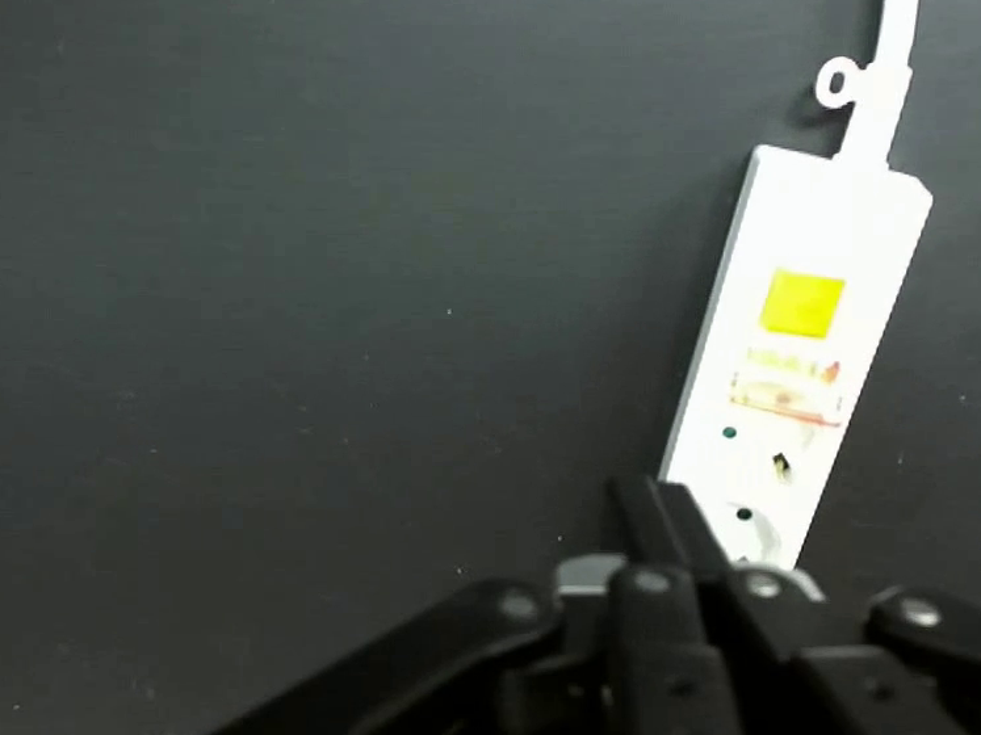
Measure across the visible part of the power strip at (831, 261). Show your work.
Physical size: about 5.5 cm
Edges: (731, 223), (900, 288)
Size in the image = sqrt((900 - 731)^2 + (288 - 223)^2) = 181 px
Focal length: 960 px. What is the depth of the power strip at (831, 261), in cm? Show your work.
Depth = focal length * physical size / size in the image = 960 * 5.5 / 181 = 29.2 cm
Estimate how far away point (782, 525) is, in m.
0.34
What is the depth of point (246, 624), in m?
0.44
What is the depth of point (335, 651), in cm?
43.2
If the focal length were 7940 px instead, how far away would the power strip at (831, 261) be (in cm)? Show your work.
Depth = focal length * physical size / size in the image = 7940 * 5.5 / 181 = 241.3 cm
